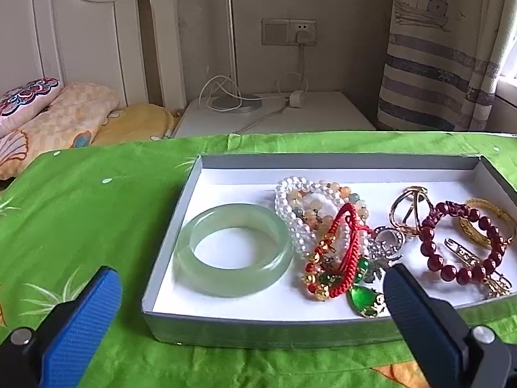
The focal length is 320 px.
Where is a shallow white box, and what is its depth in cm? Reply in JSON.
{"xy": [171, 321], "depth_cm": 14.6}
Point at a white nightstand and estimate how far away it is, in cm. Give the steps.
Location: (326, 111)
Edges: (181, 116), (358, 110)
Span in pixels = sqrt((358 - 181)^2 + (116 - 110)^2) = 177 px
True span ≈ 50.9 cm
Distance = focal length * true span / span in pixels = 320 * 50.9 / 177 = 92.0 cm
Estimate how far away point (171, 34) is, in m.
0.882
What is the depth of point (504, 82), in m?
0.469
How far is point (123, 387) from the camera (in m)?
0.134
